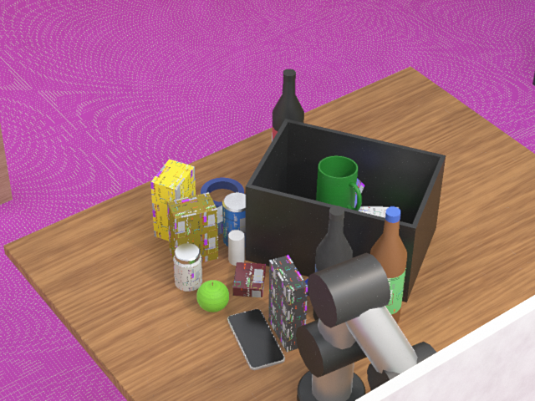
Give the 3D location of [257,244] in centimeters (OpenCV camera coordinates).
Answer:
(-2.3, 9.8, 277.8)

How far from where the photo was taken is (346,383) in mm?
2436

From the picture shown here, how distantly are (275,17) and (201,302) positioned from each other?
2.442m

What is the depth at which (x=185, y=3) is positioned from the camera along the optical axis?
16.355 ft

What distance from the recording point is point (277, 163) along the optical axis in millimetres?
2857

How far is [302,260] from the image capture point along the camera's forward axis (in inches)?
108.65

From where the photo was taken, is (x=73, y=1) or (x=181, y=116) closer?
(x=181, y=116)

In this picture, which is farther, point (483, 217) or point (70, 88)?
point (70, 88)

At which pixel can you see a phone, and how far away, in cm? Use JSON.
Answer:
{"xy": [256, 339], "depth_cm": 262.9}

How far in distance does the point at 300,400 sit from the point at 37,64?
2.534m

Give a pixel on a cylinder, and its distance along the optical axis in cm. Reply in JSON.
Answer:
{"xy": [236, 246], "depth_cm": 277.3}

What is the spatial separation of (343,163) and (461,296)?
1.290ft

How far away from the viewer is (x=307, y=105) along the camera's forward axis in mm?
4475

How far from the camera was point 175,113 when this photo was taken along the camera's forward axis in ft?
14.542

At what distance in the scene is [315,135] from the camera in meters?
2.852

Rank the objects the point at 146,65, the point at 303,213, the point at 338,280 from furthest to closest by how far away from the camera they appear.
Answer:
the point at 146,65
the point at 303,213
the point at 338,280

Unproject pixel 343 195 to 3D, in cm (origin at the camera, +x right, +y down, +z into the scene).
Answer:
(16.4, -1.2, 269.2)

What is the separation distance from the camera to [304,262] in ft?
9.061

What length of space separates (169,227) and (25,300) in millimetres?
1089
